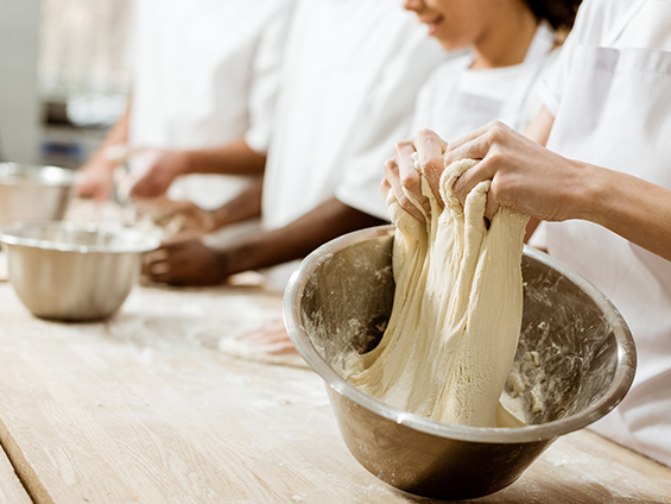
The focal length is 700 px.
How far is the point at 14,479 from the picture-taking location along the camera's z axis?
0.74 m

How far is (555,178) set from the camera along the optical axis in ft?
2.40

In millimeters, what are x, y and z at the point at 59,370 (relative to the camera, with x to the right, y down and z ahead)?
(-410, 176, 1052)

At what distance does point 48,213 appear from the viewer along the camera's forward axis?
187cm

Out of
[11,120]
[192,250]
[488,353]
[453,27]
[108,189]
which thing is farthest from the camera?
[11,120]

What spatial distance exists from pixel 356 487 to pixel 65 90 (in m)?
4.02

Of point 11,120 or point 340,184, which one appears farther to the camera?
point 11,120

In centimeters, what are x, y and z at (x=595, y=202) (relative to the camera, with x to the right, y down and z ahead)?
(27, -5, 73)

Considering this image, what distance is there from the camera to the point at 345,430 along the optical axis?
2.44 feet

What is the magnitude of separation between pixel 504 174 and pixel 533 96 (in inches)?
24.1

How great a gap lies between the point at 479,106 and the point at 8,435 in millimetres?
1065

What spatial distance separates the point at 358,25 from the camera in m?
1.94

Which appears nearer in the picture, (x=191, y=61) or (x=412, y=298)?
(x=412, y=298)

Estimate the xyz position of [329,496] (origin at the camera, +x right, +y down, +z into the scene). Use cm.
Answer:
(-1, 26, 75)

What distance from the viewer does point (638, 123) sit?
914 millimetres

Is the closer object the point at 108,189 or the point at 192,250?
the point at 192,250

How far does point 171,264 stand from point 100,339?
1.41 feet

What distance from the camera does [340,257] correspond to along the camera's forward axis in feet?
2.81

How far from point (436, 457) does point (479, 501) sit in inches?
5.8

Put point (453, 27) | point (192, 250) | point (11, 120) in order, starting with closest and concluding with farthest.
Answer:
1. point (453, 27)
2. point (192, 250)
3. point (11, 120)

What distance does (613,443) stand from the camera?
40.1 inches

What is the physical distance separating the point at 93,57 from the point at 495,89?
3306 mm

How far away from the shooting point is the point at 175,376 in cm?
109
